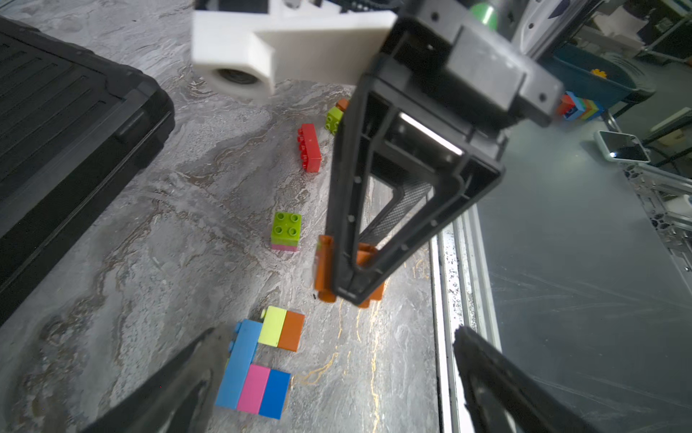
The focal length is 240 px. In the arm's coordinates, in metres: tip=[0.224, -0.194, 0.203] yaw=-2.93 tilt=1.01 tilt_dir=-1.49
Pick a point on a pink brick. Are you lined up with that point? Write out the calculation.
Pink brick: at (258, 373)
Spot straight below the gripper: (303, 350)
Error right in the picture ~ -0.041 m
Error up in the picture ~ -0.017 m
Picture right, in the arm's axes = (cos(yaw), sin(yaw)) = (cos(-2.93), sin(-2.93)) = (-0.978, -0.210)
Picture up, in the arm's axes = (-sin(yaw), cos(yaw)) = (0.210, -0.978)
Move = error right * picture right + error up * picture up = -0.041 * (-0.978, -0.210) + (-0.017) * (0.210, -0.978) = (0.037, 0.025) m
Target = tip + move = (0.224, -0.194) + (0.037, 0.025) = (0.261, -0.169) m
Length of the move = sqrt(0.037**2 + 0.025**2) = 0.045 m
Lined up (within 0.02 m)? 0.045 >= 0.02, so no
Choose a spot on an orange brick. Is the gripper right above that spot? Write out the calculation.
Orange brick: at (294, 320)
Spot straight below the gripper: (303, 350)
Error right in the picture ~ -0.013 m
Error up in the picture ~ 0.023 m
Picture right, in the arm's axes = (cos(yaw), sin(yaw)) = (cos(-2.93), sin(-2.93)) = (-0.978, -0.210)
Picture up, in the arm's axes = (-sin(yaw), cos(yaw)) = (0.210, -0.978)
Move = error right * picture right + error up * picture up = -0.013 * (-0.978, -0.210) + 0.023 * (0.210, -0.978) = (0.018, -0.020) m
Target = tip + move = (0.224, -0.194) + (0.018, -0.020) = (0.242, -0.214) m
Length of the move = sqrt(0.018**2 + (-0.020)**2) = 0.027 m
Lined up (within 0.02 m)? 0.027 >= 0.02, so no
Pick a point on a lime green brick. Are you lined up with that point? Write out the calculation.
Lime green brick: at (272, 314)
Spot straight below the gripper: (303, 350)
Error right in the picture ~ -0.035 m
Error up in the picture ~ 0.028 m
Picture right, in the arm's axes = (cos(yaw), sin(yaw)) = (cos(-2.93), sin(-2.93)) = (-0.978, -0.210)
Picture up, in the arm's axes = (-sin(yaw), cos(yaw)) = (0.210, -0.978)
Move = error right * picture right + error up * picture up = -0.035 * (-0.978, -0.210) + 0.028 * (0.210, -0.978) = (0.040, -0.020) m
Target = tip + move = (0.224, -0.194) + (0.040, -0.020) = (0.264, -0.214) m
Length of the move = sqrt(0.040**2 + (-0.020)**2) = 0.045 m
Lined up (within 0.02 m)? 0.045 >= 0.02, so no
